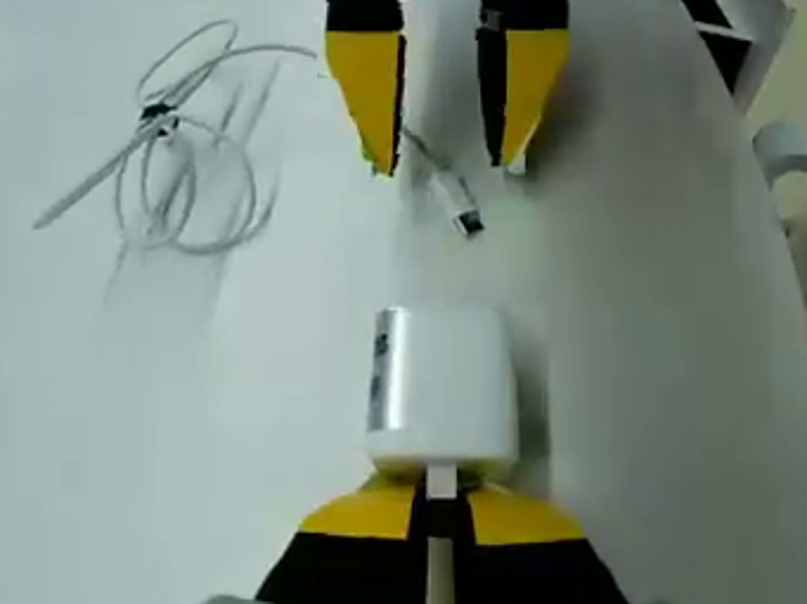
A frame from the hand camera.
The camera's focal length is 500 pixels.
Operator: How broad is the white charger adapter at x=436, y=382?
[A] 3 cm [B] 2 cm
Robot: A
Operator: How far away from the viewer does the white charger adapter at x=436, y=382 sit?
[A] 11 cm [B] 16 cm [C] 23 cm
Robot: A
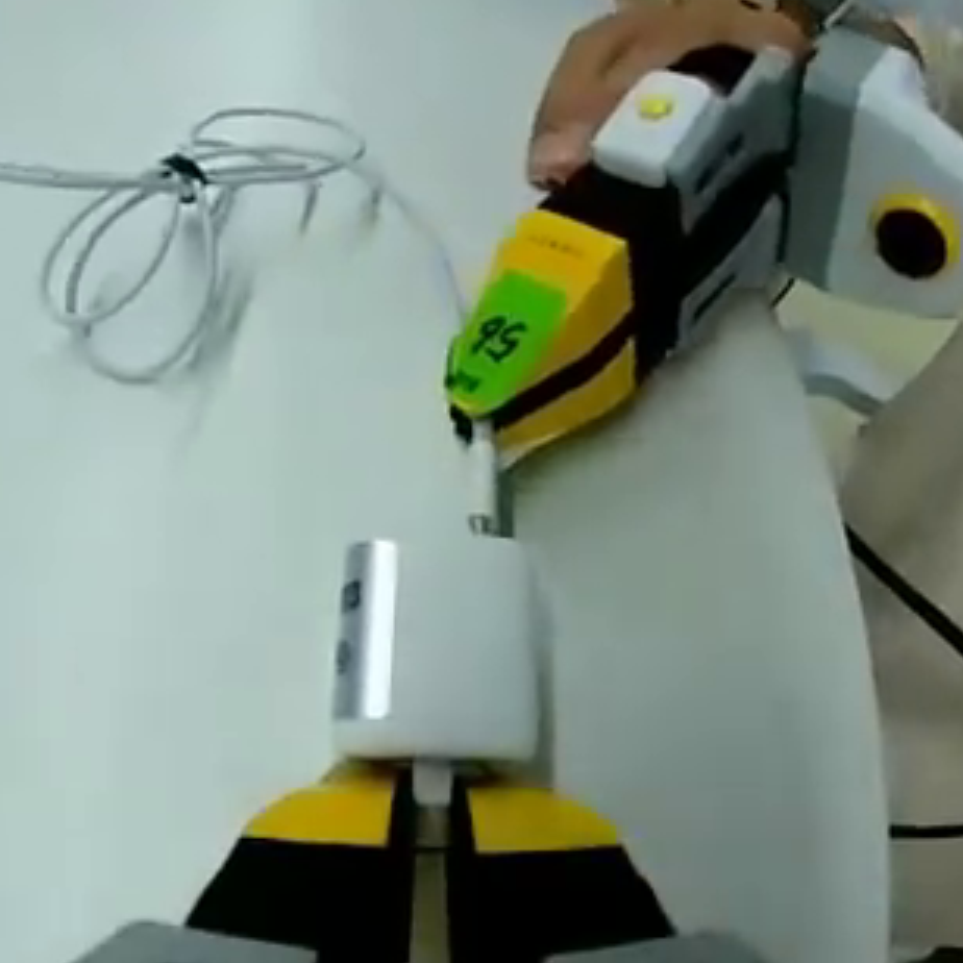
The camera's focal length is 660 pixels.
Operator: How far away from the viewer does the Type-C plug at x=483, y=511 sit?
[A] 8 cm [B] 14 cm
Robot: B
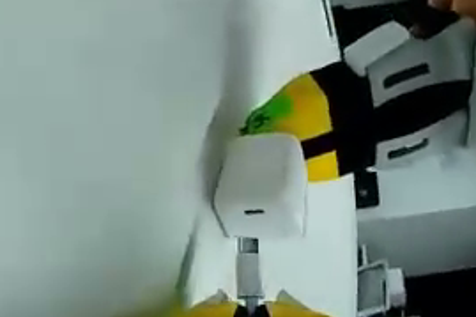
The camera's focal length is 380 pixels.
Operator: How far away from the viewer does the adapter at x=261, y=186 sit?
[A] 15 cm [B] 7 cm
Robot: A
